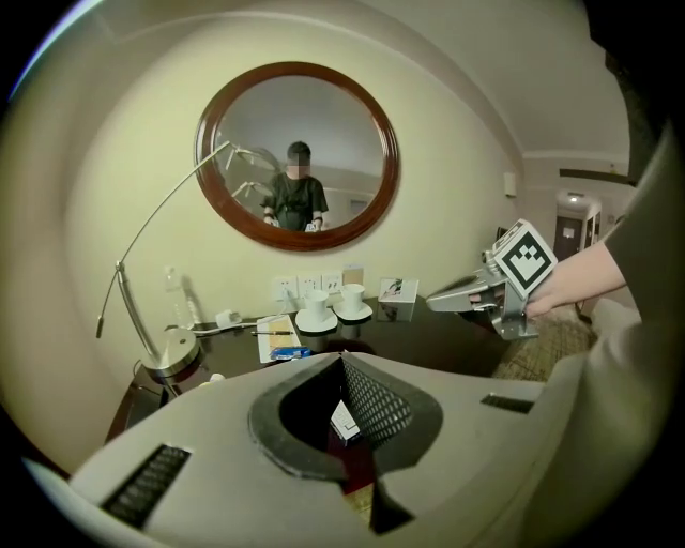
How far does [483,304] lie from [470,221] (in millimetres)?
1228

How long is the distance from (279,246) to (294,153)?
13.09 inches

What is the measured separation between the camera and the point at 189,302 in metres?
0.448

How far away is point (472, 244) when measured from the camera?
3.571 feet

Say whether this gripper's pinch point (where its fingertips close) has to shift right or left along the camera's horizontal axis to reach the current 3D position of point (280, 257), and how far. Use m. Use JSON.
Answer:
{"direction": "left", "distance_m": 0.215}

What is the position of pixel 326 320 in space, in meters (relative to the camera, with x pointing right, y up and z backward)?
(-0.043, -0.176, -0.545)

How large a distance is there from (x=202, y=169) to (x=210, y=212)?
5.59 inches

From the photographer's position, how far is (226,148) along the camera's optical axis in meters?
0.261

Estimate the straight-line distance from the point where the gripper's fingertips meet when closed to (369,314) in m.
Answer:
0.506

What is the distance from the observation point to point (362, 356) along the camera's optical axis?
99 millimetres

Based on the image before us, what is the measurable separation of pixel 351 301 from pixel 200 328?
0.550 meters

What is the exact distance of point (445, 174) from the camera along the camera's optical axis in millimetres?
799

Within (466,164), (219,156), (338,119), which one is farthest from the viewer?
(466,164)

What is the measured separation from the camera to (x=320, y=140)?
1.644 ft

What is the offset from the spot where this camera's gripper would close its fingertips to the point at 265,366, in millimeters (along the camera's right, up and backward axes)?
(-188, -185, -234)

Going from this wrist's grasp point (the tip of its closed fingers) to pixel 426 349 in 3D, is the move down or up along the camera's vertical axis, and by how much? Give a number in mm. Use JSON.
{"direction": "down", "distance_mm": 178}

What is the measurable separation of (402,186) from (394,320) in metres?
0.611

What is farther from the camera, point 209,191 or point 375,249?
point 375,249

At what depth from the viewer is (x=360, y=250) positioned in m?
0.681

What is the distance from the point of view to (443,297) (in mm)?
216

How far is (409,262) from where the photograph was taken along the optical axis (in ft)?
2.681

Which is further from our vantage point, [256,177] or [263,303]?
[263,303]

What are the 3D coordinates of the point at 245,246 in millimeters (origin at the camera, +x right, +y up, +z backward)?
(-314, 78, -497)

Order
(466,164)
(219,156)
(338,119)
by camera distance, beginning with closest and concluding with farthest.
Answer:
(219,156) → (338,119) → (466,164)

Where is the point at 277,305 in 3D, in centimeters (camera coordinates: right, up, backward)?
(-23.5, -13.6, -58.8)

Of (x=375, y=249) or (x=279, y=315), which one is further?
(x=375, y=249)

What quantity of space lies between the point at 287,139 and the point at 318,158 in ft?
0.426
